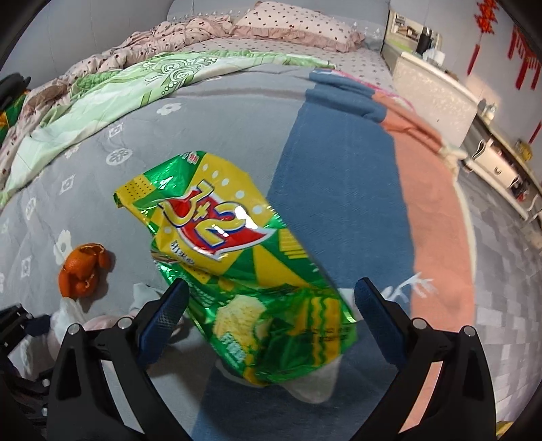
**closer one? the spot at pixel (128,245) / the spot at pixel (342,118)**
The spot at pixel (128,245) is the nearer one.

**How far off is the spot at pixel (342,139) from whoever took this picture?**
It's about 22.3 centimetres away.

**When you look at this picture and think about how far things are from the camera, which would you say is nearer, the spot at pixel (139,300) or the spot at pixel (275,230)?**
Closer: the spot at pixel (275,230)

